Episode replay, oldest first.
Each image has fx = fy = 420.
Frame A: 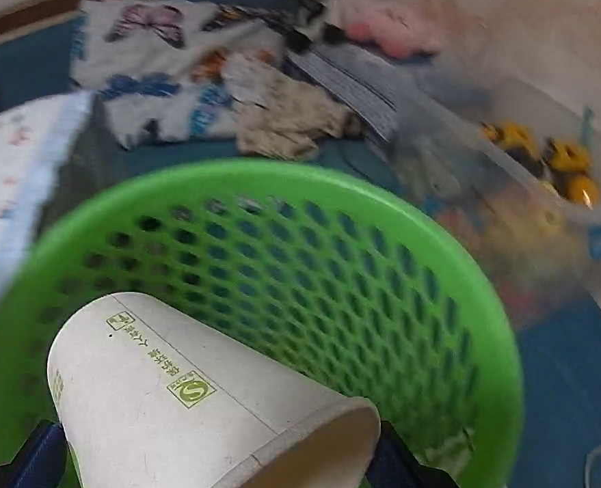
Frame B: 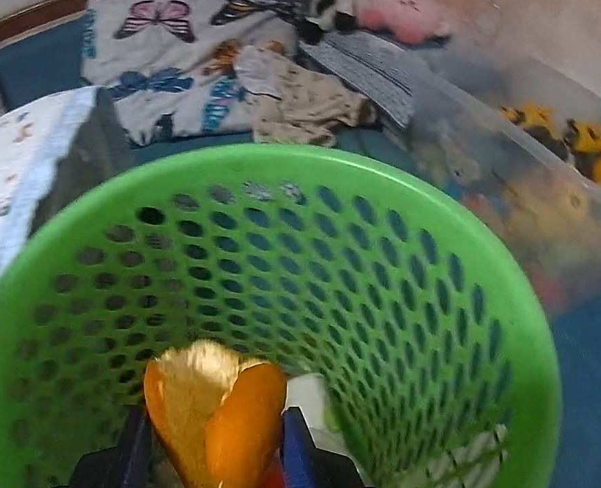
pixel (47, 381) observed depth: 18.2 cm
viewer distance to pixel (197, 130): 97.1 cm
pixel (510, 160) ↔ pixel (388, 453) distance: 39.0 cm
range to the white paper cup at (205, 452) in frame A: 6.6 cm
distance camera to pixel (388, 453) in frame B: 29.8 cm
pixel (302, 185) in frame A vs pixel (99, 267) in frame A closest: pixel (99, 267) in frame A
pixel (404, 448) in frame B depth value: 27.0 cm
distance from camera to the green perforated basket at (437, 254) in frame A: 24.7 cm
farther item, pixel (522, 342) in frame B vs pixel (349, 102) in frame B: pixel (349, 102) in frame B
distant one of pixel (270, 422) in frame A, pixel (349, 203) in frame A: pixel (349, 203) in frame A
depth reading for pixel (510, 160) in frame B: 49.2 cm
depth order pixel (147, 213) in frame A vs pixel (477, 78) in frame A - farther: pixel (477, 78) in frame A
